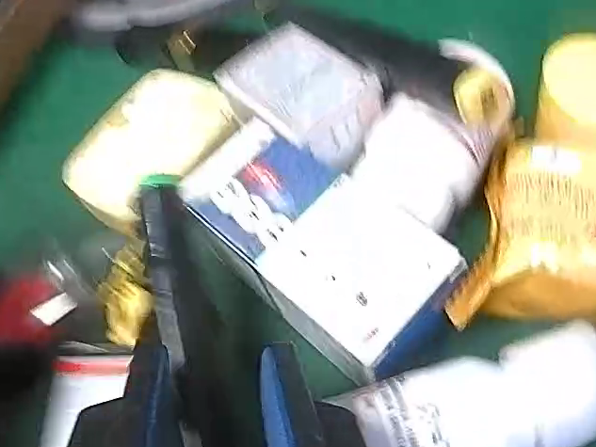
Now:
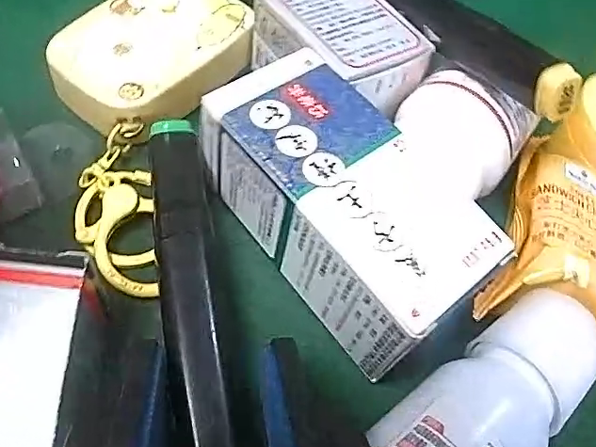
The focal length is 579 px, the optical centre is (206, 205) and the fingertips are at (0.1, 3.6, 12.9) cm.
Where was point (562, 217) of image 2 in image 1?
[527, 209]
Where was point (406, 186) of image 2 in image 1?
[353, 228]
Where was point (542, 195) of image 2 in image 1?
[508, 189]
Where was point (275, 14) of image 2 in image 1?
[235, 96]
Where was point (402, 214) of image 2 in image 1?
[349, 255]
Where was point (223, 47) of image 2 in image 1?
[210, 135]
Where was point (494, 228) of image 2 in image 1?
[444, 246]
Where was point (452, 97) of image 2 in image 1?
[404, 126]
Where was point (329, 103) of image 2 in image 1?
[279, 172]
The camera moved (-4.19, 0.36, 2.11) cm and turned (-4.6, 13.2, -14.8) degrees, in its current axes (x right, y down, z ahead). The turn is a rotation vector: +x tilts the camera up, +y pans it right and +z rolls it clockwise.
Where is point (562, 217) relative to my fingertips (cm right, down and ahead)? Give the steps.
Same point in image 1: (527, 209)
Lens distortion: too large to triangulate
Depth by eye ≈ 12.8 cm
Right of the camera ≈ 9.1 cm
Down from the camera ≈ 0.3 cm
Offset = (right, down, depth) - fingertips = (9.1, 0.3, 12.8) - (0.1, 3.6, 12.9) = (9.0, -3.3, -0.1) cm
Between the fingers? no
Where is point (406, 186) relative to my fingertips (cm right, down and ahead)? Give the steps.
Same point in image 1: (353, 228)
Lens distortion: small
Without the rotation = (353, 228) rotated by (4.6, -13.2, 14.8) degrees = (213, 201)
Shift in x = 213 - 406 = -193 px
Pixels from centre = 213 - 206 = 7 px
Depth = (focal length * move right - pixels from centre * move ahead) / shift = (579 * (-4.19) - 7 * 2.11) / (-193) = (-2426.01 - 14.77) / (-193) = -2440.78 / (-193) = 12.6 cm
Right of the camera = (x - centre x) * depth / focal length = (406 - 206) * 12.6 / 579 = 4.4 cm
Down from the camera = (y - centre y) * depth / focal length = (186 - 205) * 12.6 / 579 = -0.4 cm
Offset = (right, down, depth) - fingertips = (4.4, -0.4, 12.6) - (0.1, 3.6, 12.9) = (4.3, -4.0, -0.3) cm
Between the fingers? no
